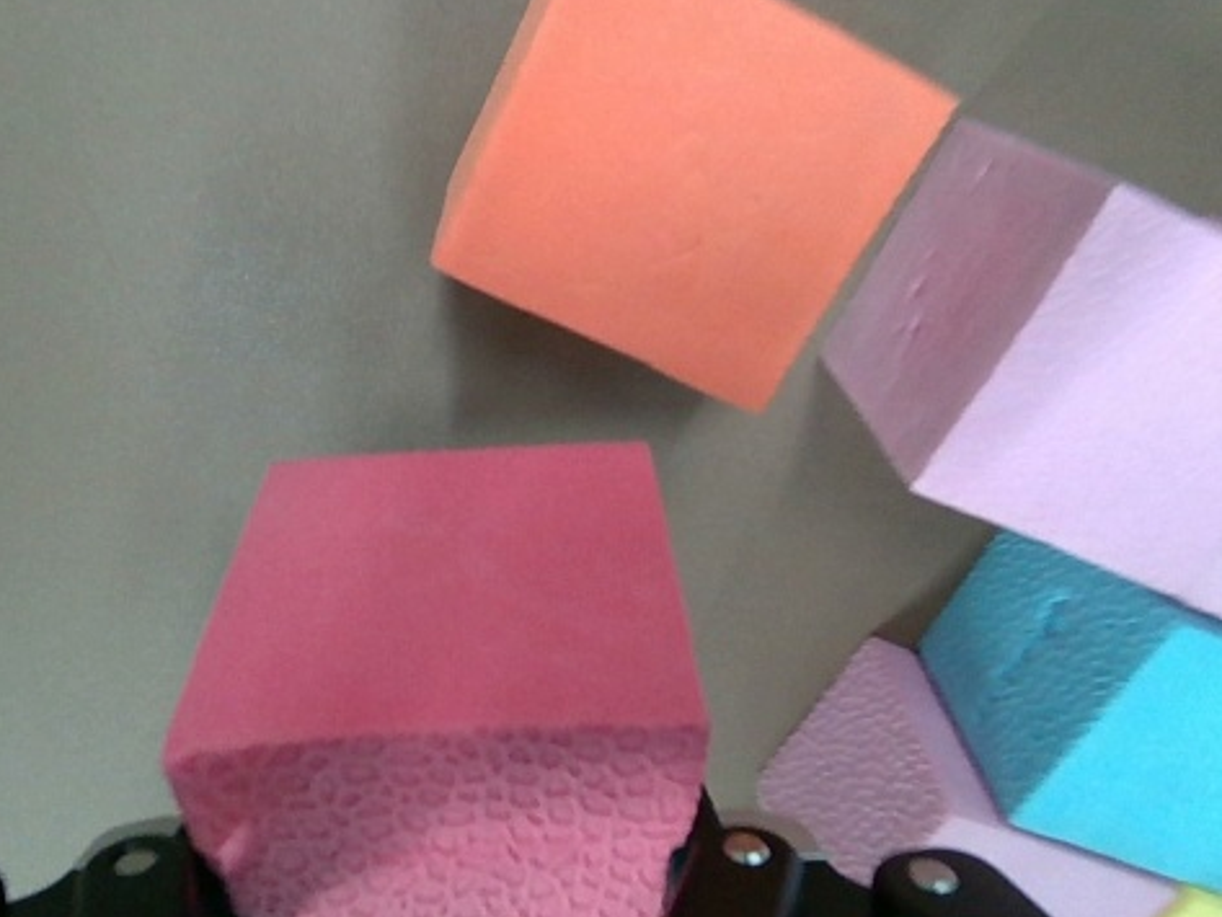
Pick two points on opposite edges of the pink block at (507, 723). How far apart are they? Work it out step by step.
Actual size ≈ 5.9 cm
Edges: (174, 723), (706, 723)
Size in the image = 706 − 174 = 532 px
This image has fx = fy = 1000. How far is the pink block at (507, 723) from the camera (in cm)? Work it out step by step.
Distance = focal length × actual size ÷ size in the image = 1000 × 5.9 ÷ 532 = 11.1 cm
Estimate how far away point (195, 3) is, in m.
0.197
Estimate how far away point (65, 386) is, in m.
0.233
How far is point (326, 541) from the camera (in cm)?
13.9
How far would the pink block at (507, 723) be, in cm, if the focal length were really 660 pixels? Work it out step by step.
Distance = focal length × actual size ÷ size in the image = 660 × 5.9 ÷ 532 = 7.3 cm
